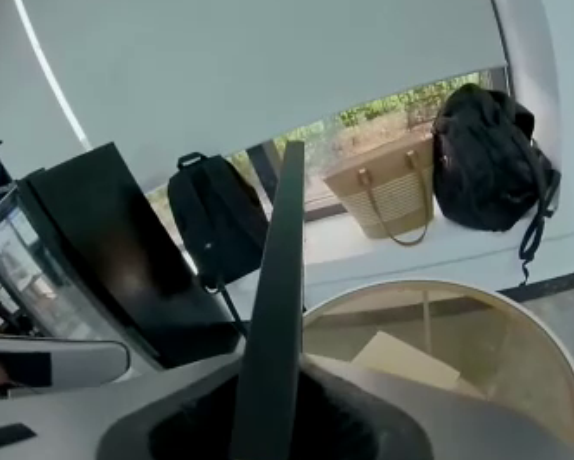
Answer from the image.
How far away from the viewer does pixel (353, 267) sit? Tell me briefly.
Depth: 35.5 inches.
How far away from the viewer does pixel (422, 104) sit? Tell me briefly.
Depth: 37.8 inches.
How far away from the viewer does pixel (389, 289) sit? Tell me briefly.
Depth: 24.4 inches.
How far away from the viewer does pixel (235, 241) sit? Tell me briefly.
Depth: 38.7 inches.
